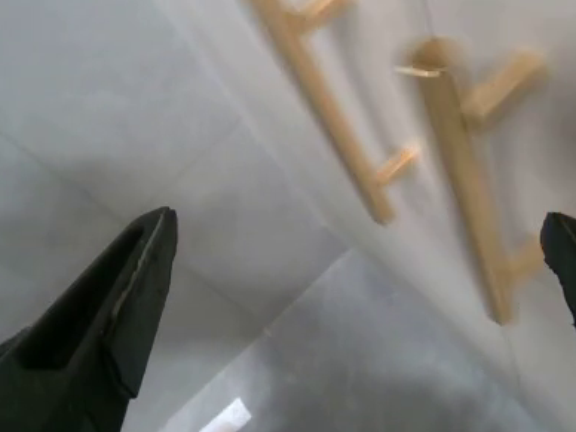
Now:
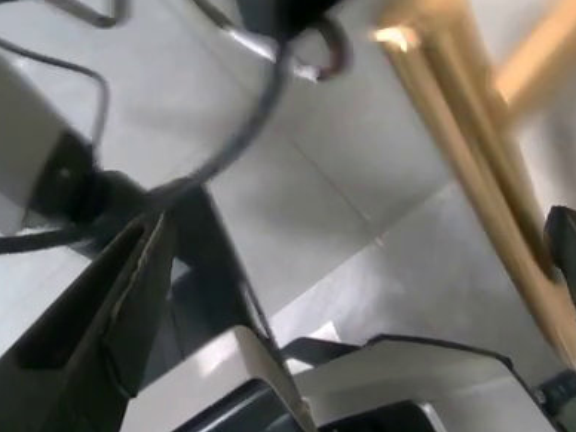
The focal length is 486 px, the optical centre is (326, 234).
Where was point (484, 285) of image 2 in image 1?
[367, 367]
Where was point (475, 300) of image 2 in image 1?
[361, 382]
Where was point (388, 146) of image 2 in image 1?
[262, 246]
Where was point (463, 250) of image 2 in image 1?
[345, 334]
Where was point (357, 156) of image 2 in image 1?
[233, 260]
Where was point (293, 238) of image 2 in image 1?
[179, 343]
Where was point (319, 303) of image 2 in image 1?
[215, 402]
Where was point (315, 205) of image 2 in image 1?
[198, 310]
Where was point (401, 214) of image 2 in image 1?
[285, 304]
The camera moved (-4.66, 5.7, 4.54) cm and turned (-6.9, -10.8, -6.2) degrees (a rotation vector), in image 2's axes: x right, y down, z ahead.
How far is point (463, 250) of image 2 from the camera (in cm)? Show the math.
In image 1: (345, 334)
Lens distortion: small
With the camera's turn undone = (345, 334) rotated by (6.9, 10.8, 6.2) degrees = (429, 282)
Disparity in x = 429 - 463 = -34 px
Pixels from centre = 429 - 326 = 103 px
Depth = (focal length · move right - pixels from centre · move ahead) / disparity = (486 · (-4.66) - 103 · 4.54) / (-34) = (-2264.76 - 467.62) / (-34) = -2732.38 / (-34) = 80.4 cm
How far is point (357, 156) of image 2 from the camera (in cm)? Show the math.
In image 1: (233, 260)
Lens distortion: small
With the camera's turn undone = (233, 260) rotated by (6.9, 10.8, 6.2) degrees = (327, 196)
Disparity in y = 196 - 156 = 40 px
Pixels from centre = 196 - 234 = -38 px
Depth = (focal length · move down - pixels from centre · move ahead) / disparity = (486 · 5.7 - (-38) · 4.54) / 40 = (2770.2 - (-172.52)) / 40 = 2942.72 / 40 = 73.6 cm
